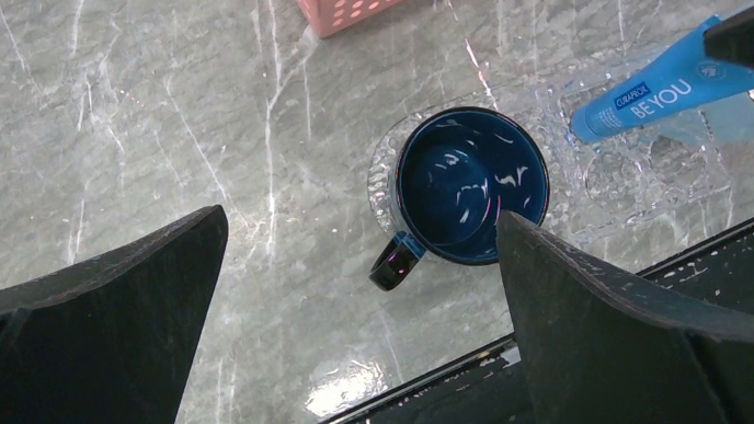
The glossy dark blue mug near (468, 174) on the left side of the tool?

nope

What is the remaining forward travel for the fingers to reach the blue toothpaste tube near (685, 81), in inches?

4.6 in

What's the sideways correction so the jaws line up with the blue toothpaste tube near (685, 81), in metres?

right: 0.171 m

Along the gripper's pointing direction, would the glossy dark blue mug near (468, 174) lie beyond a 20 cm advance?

nope

